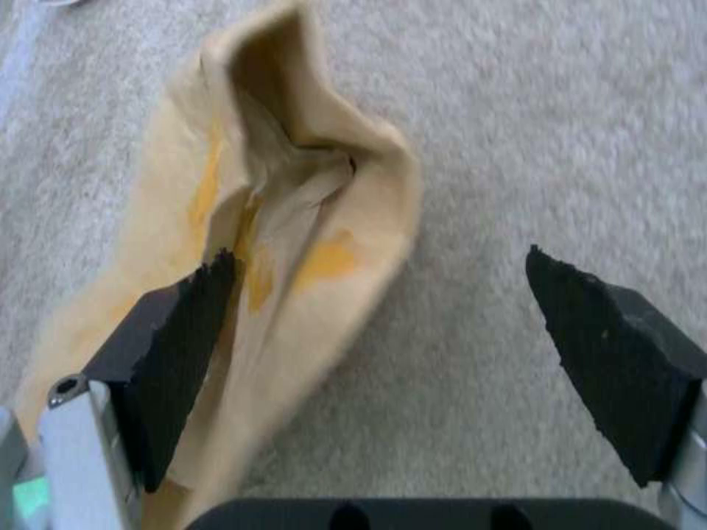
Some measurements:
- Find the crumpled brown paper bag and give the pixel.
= (280, 221)
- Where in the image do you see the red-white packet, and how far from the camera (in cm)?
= no red-white packet visible
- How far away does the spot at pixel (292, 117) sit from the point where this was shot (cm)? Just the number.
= 16.3
